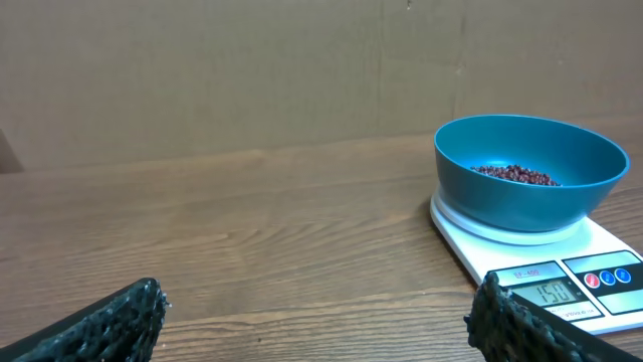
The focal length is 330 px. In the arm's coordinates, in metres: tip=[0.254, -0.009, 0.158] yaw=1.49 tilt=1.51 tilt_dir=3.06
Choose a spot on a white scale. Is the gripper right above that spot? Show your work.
White scale: at (570, 267)
Going straight down, the gripper lands: below the picture
Offset right in the picture: about 0.215 m
Offset up in the picture: about 0.148 m
Picture right, in the arm's axes = (cos(yaw), sin(yaw)) = (cos(1.49), sin(1.49)) = (0.081, 0.997)
Picture up, in the arm's axes = (-sin(yaw), cos(yaw)) = (-0.997, 0.081)
Move = offset right * picture right + offset up * picture up = 0.215 * (0.081, 0.997) + 0.148 * (-0.997, 0.081) = (-0.130, 0.226) m
Goal = tip + move = (0.254, -0.009) + (-0.130, 0.226) = (0.124, 0.217) m
Distance to move = sqrt((-0.130)^2 + 0.226^2) = 0.261 m
Lined up (within 0.02 m)? 0.261 >= 0.02, so no
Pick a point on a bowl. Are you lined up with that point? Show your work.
Bowl: at (550, 146)
Going straight down, the gripper lands: below the picture
Offset right in the picture: about 0.258 m
Offset up in the picture: about 0.280 m
Picture right, in the arm's axes = (cos(yaw), sin(yaw)) = (cos(1.49), sin(1.49)) = (0.081, 0.997)
Picture up, in the arm's axes = (-sin(yaw), cos(yaw)) = (-0.997, 0.081)
Move = offset right * picture right + offset up * picture up = 0.258 * (0.081, 0.997) + 0.280 * (-0.997, 0.081) = (-0.258, 0.280) m
Goal = tip + move = (0.254, -0.009) + (-0.258, 0.280) = (-0.004, 0.271) m
Distance to move = sqrt((-0.258)^2 + 0.280^2) = 0.381 m
Lined up (within 0.02 m)? 0.381 >= 0.02, so no
